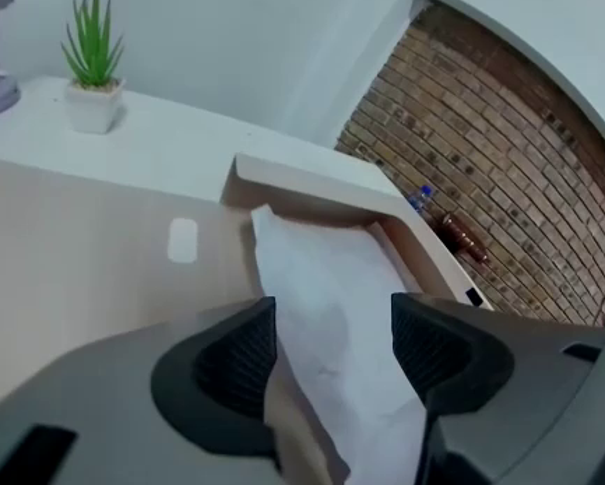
> How far off is the point at 460,38 from the point at 440,113 in centimetres?
33.2 centimeters
> closest to cam between the point at 278,28 and the point at 419,32?
the point at 278,28
> Can you tell me whether the point at 158,197 or the point at 450,203 is closer to the camera?
the point at 158,197
> Tell me if the point at 460,38 is beyond 30 centimeters from the camera.
yes
> Next: the point at 250,252 or the point at 440,113, which is closer to the camera?
the point at 250,252
